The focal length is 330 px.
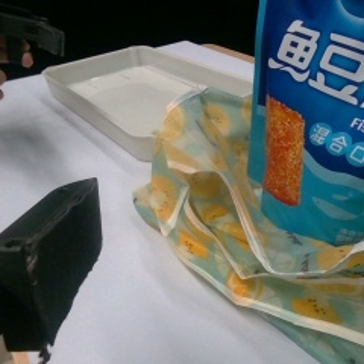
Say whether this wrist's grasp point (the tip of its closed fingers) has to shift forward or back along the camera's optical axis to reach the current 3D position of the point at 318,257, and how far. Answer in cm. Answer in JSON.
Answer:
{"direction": "forward", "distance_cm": 7.1}

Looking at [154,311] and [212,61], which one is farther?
[212,61]

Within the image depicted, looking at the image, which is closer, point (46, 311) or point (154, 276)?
point (46, 311)

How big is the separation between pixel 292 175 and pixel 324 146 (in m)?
0.040

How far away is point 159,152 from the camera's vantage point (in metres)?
0.278

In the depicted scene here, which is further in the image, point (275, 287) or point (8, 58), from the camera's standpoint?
point (8, 58)

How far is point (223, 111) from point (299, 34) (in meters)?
0.112

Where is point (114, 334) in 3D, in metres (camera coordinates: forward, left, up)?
(0.224, 0.045, -0.102)

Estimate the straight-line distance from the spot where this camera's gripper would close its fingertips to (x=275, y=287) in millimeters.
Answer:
134

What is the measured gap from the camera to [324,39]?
0.695ft

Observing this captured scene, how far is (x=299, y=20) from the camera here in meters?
0.229

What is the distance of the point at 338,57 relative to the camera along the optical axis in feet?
0.662

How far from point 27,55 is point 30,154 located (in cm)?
11.7

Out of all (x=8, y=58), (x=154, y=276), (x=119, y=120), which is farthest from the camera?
(x=119, y=120)

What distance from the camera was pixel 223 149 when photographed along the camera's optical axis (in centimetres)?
29.7

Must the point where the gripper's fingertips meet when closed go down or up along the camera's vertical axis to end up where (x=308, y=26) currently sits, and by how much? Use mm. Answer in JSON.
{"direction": "up", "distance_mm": 115}

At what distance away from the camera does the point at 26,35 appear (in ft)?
1.186

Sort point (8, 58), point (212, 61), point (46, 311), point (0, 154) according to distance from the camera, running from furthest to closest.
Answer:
point (212, 61)
point (0, 154)
point (8, 58)
point (46, 311)

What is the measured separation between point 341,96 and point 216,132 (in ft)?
0.415

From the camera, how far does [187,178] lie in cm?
25.5

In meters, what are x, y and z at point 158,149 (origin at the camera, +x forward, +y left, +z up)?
(0.280, 0.019, 0.027)

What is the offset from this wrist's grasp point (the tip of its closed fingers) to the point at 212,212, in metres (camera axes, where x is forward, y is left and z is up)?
(0.166, -0.011, -0.020)

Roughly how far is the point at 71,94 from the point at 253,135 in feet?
0.995

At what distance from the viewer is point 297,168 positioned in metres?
0.242

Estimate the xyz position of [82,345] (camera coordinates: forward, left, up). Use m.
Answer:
(0.220, 0.065, -0.107)

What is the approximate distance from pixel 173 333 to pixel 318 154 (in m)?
0.156

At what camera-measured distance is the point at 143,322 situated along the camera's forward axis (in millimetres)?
229
